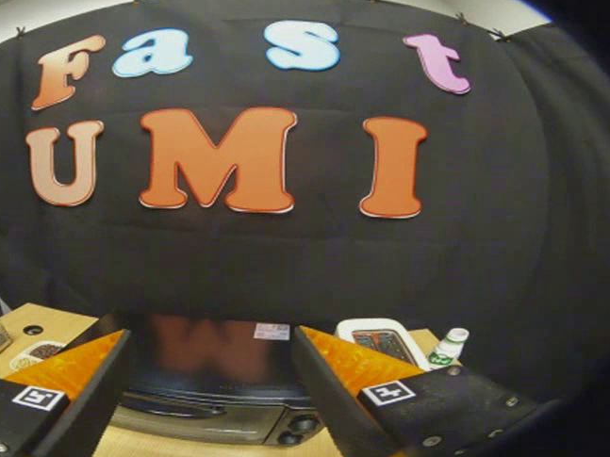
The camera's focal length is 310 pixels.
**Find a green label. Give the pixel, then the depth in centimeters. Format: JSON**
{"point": [449, 347], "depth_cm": 45}

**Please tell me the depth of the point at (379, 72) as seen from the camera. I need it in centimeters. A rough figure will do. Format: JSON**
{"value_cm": 69}

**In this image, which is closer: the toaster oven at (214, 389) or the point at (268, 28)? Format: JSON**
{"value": "toaster oven at (214, 389)"}

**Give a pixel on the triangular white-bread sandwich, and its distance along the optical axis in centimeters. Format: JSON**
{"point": null, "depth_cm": null}

